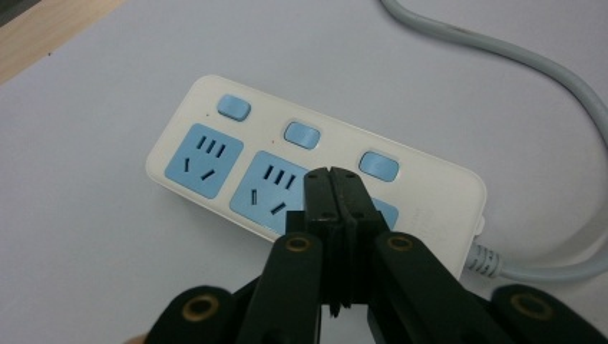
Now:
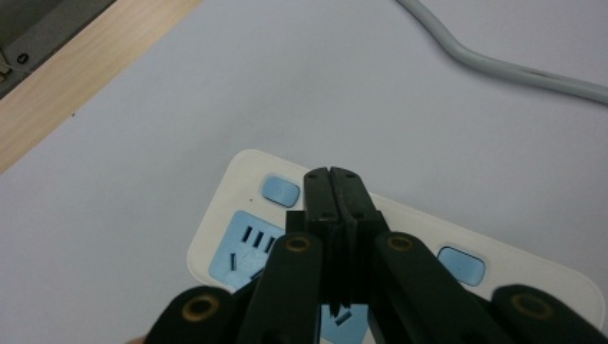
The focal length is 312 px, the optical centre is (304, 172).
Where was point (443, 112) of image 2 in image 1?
[383, 61]
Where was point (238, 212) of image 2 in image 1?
[195, 125]
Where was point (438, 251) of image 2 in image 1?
[360, 157]
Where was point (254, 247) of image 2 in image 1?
[207, 152]
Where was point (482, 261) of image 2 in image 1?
[397, 162]
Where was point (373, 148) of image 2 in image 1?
[322, 88]
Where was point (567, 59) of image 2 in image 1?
[486, 23]
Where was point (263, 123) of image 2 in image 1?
[227, 66]
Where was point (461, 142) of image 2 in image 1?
[395, 85]
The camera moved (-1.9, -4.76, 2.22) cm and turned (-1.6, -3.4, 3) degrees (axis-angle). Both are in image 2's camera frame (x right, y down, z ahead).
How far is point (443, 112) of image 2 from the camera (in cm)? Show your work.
Same point in image 1: (383, 61)
Lens distortion: small
With the camera's turn undone = (383, 61) rotated by (1.6, 3.4, -3) degrees = (398, 45)
Parallax in y = 45 - 112 = -67 px
Pixels from centre = 45 - 172 = -127 px
Depth = (focal length × move down - pixels from centre × move ahead) / parallax = (312 × (-4.76) - (-127) × 2.22) / (-67) = (-1485.12 - (-281.94)) / (-67) = -1203.18 / (-67) = 18.0 cm
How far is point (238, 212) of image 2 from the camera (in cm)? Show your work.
Same point in image 1: (195, 125)
Lens distortion: small
With the camera's turn undone = (195, 125) rotated by (1.6, 3.4, -3) degrees = (212, 122)
Parallax in y = 122 - 212 = -90 px
Pixels from centre = 122 - 172 = -50 px
Depth = (focal length × move down - pixels from centre × move ahead) / parallax = (312 × (-4.76) - (-50) × 2.22) / (-90) = (-1485.12 - (-111)) / (-90) = -1374.12 / (-90) = 15.3 cm
